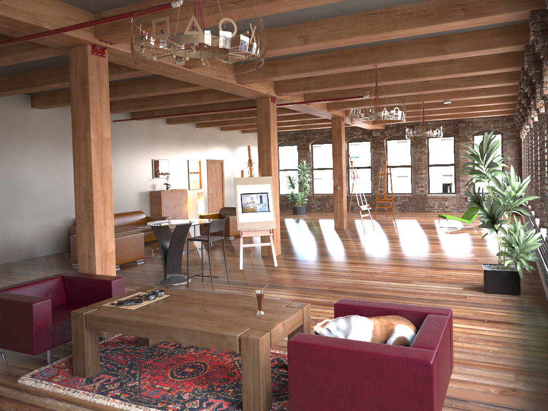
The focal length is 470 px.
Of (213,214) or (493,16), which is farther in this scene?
(213,214)

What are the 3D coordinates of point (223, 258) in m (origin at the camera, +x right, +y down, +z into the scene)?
(-0.97, 1.45, 9.13)

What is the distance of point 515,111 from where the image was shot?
13.8m

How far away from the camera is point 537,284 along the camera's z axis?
645 cm

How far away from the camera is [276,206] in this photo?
9.29 meters

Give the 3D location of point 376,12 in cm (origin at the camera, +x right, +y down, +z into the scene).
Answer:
(113, -188, 520)

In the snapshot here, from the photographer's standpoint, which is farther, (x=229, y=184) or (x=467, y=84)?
(x=229, y=184)

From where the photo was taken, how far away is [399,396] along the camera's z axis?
8.62 feet

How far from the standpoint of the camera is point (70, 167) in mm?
10755

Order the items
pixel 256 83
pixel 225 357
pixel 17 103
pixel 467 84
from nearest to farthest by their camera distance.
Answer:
pixel 225 357 → pixel 256 83 → pixel 467 84 → pixel 17 103

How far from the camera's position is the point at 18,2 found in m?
4.28

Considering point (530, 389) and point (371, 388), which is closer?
point (371, 388)

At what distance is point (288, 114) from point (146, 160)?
411 cm

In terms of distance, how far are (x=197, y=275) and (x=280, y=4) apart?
13.9 ft

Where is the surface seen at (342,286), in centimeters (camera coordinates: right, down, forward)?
(97, 145, 668)

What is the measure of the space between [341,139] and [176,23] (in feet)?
35.5

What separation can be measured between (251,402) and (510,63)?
647 centimetres

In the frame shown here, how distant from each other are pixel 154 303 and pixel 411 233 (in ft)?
29.9

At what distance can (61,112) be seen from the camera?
1056 centimetres

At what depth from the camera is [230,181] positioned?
17.0 m

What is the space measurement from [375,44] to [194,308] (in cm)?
457

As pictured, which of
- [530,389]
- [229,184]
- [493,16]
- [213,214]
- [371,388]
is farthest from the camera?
[229,184]

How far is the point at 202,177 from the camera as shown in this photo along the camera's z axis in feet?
50.6
